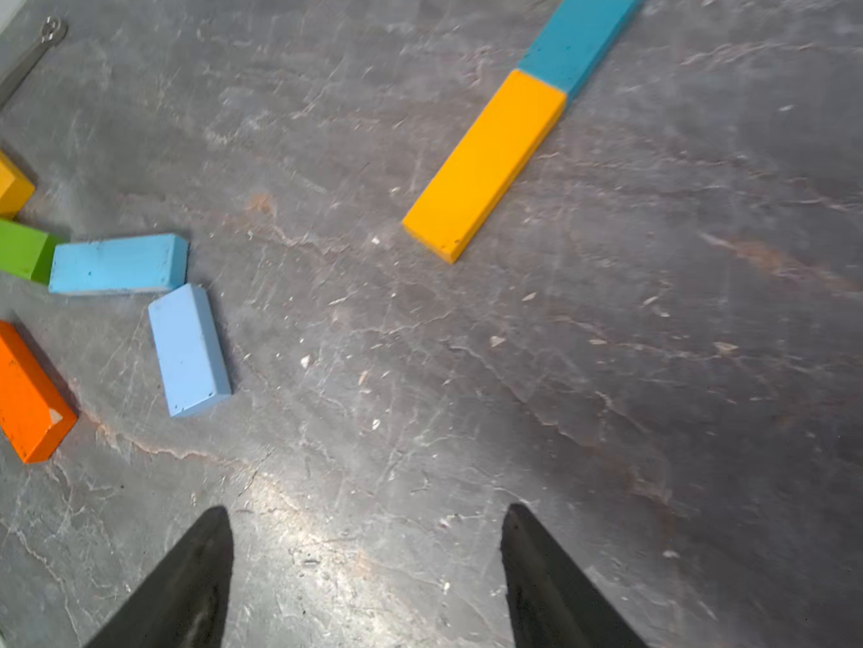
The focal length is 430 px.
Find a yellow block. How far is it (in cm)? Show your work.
Pixel: (491, 154)
Opposite edges: (426, 244), (543, 82)
Span in pixels = sqrt((543 - 426)**2 + (244 - 82)**2) = 200 px
Physical span ~ 9.1 cm
Distance = focal length * physical span / span in pixels = 430 * 9.1 / 200 = 19.6 cm
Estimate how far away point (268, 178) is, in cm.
25.4
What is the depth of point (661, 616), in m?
0.161
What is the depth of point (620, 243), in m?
0.195
